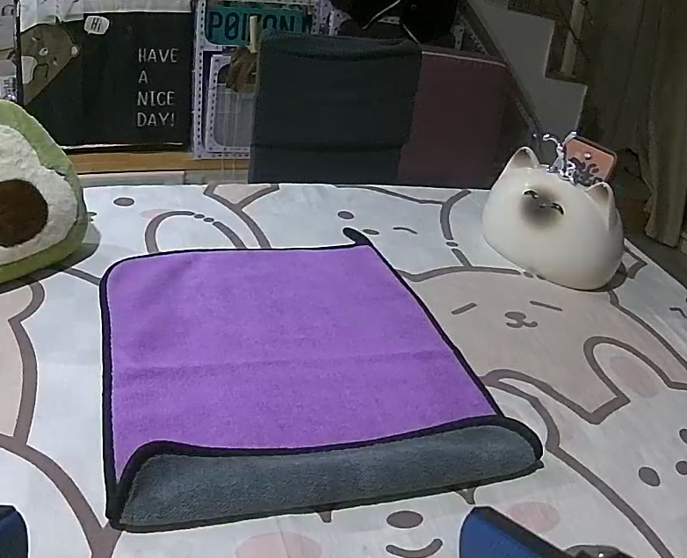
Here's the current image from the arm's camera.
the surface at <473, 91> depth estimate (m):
2.21
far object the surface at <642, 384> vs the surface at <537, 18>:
surface at <537, 18>
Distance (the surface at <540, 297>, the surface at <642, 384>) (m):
0.16
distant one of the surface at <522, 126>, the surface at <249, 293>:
surface at <522, 126>
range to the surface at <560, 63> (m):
2.54
